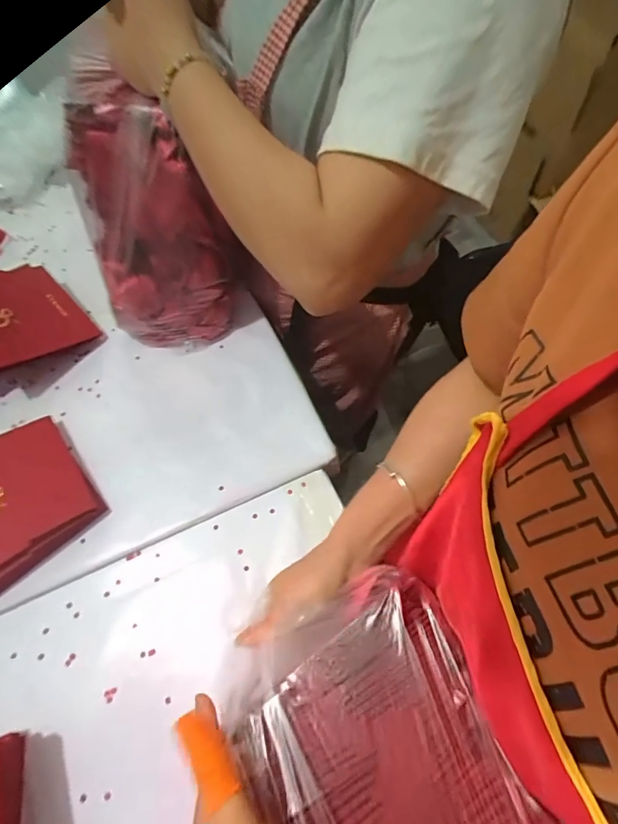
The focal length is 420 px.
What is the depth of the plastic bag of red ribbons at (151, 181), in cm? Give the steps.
Edge pixels: (90, 16), (195, 346)
Physical size ≈ 38.2 cm
Size in the image = √((195 - 90)² + (346 - 16)²) = 346 px
Depth = focal length · physical size / size in the image = 420 · 38.2 / 346 = 46.4 cm
